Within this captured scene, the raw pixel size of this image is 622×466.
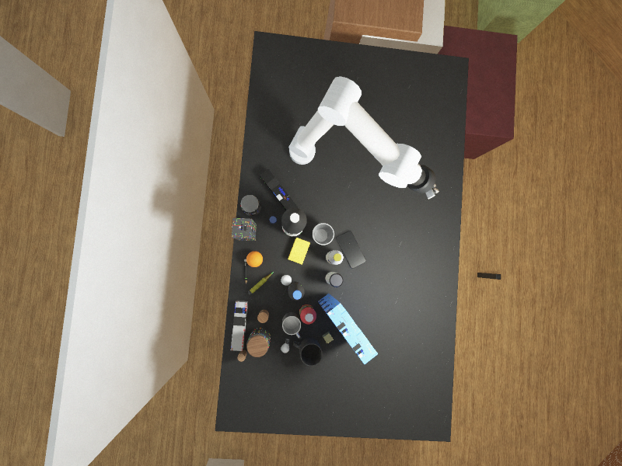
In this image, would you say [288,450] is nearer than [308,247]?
No

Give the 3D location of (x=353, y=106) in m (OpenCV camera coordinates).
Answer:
(0.108, -0.324, 0.877)

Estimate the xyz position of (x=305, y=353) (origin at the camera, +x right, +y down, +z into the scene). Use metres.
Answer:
(-0.020, 0.489, 1.391)

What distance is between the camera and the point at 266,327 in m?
1.390

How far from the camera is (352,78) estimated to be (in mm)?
1493

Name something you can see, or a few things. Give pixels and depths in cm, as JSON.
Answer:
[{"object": "can", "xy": [334, 279], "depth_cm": 129.1}, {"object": "phone", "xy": [351, 249], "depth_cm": 143.1}, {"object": "box", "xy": [239, 325], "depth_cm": 134.8}]

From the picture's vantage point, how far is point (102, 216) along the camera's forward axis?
1052mm

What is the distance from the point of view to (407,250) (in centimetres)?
145.7

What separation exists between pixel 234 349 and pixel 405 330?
700 millimetres

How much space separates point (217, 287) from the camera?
226.9 centimetres

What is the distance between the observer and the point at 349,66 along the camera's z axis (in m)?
1.496

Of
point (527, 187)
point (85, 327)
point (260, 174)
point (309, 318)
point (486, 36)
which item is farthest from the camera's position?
point (527, 187)

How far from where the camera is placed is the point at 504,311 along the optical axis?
240.5 centimetres

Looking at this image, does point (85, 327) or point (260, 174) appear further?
point (260, 174)

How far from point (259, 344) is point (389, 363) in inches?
21.96

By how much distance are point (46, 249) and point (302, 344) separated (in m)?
1.897

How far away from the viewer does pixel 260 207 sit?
1.405 m

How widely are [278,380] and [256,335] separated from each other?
0.258 m
